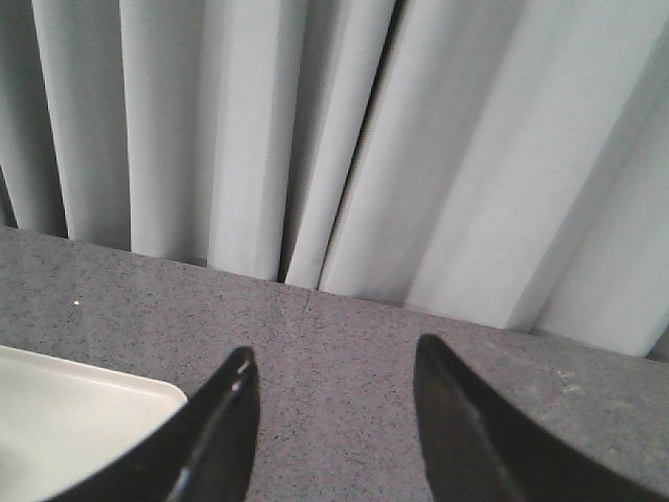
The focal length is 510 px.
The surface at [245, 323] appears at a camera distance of 57.9 cm.
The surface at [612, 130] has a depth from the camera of 48.5 cm.
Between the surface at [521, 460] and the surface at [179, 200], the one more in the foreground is the surface at [521, 460].
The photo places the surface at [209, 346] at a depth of 54.4 cm.
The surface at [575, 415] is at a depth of 54.6 cm.
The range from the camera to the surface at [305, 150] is 57.9 cm.
